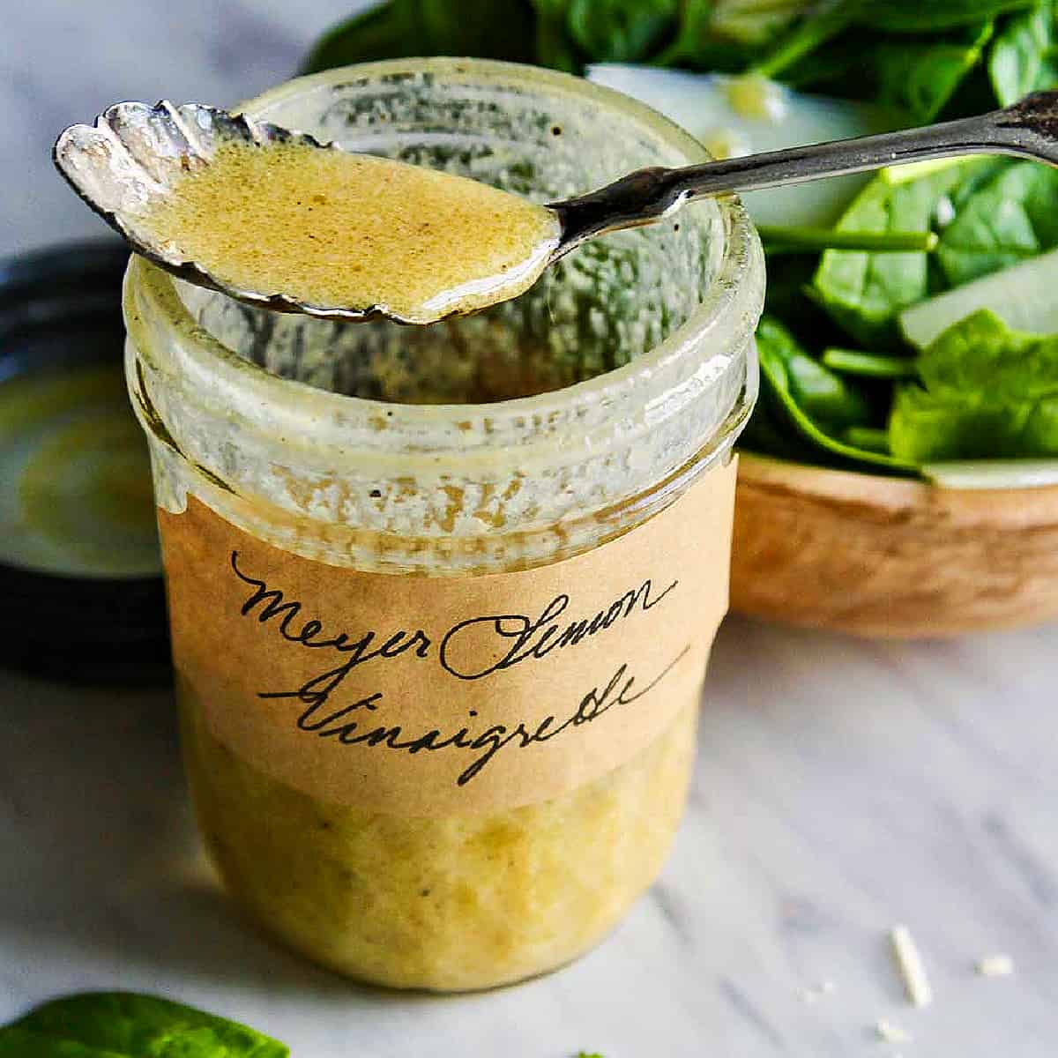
What's the end-to-end length of the jar rim (millimetres)? Roughly is fine. Number only.
67
what depth is the kraft paper label at
Use millimetres. Roughly is fine. Number only.
297
Estimate how far the jar rim near (453, 422) lies from the kraft paper label near (446, 660) in the physical scene. Use millimetres. Roughly is fine. Number only.
34
